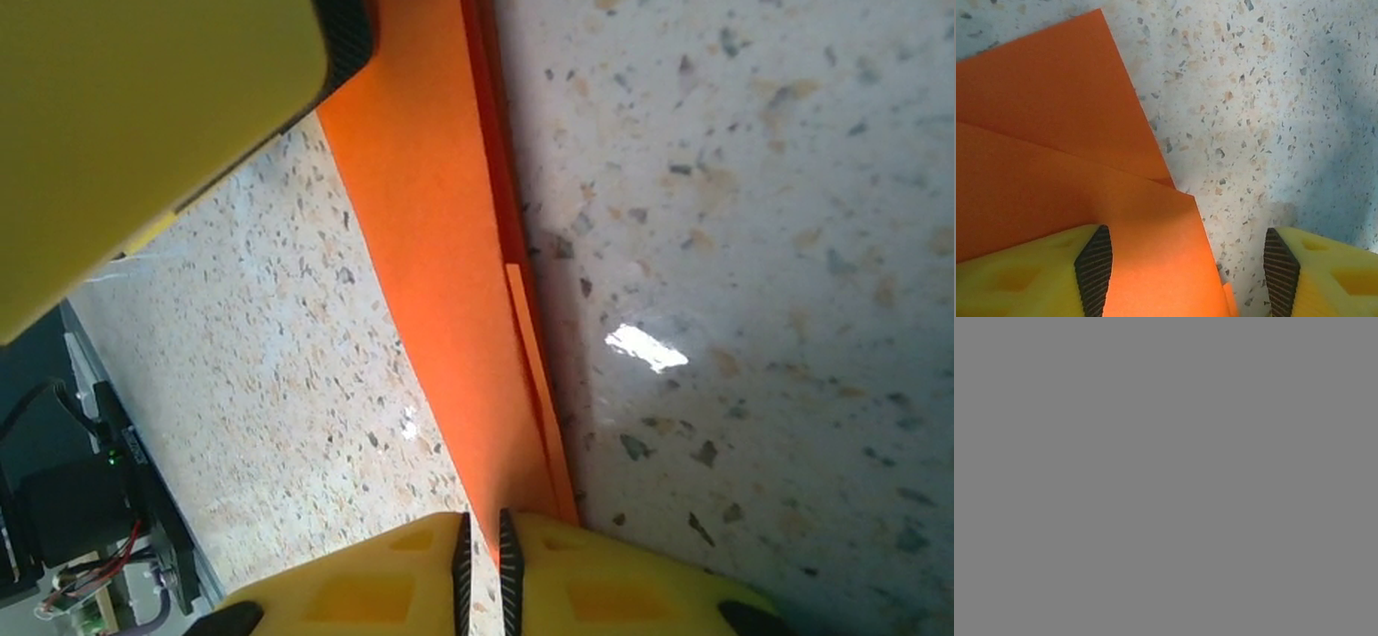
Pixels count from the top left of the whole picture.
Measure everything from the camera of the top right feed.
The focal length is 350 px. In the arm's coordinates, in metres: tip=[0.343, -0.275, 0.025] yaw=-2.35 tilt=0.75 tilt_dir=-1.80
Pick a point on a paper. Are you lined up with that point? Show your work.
Paper: at (1031, 143)
Where the gripper would land if it went straight down: (1161, 227)
Error right in the picture ~ -0.035 m
Error up in the picture ~ 0.030 m
Picture right, in the arm's axes = (cos(yaw), sin(yaw)) = (cos(-2.35), sin(-2.35)) = (-0.703, -0.711)
Picture up, in the arm's axes = (-sin(yaw), cos(yaw)) = (0.711, -0.703)
Move = error right * picture right + error up * picture up = -0.035 * (-0.703, -0.711) + 0.030 * (0.711, -0.703) = (0.046, 0.004) m
New position = tip + move = (0.343, -0.275) + (0.046, 0.004) = (0.389, -0.271) m
Length of the move = sqrt(0.046**2 + 0.004**2) = 0.046 m
Lined up (within 0.02 m)? 0.046 >= 0.02, so no
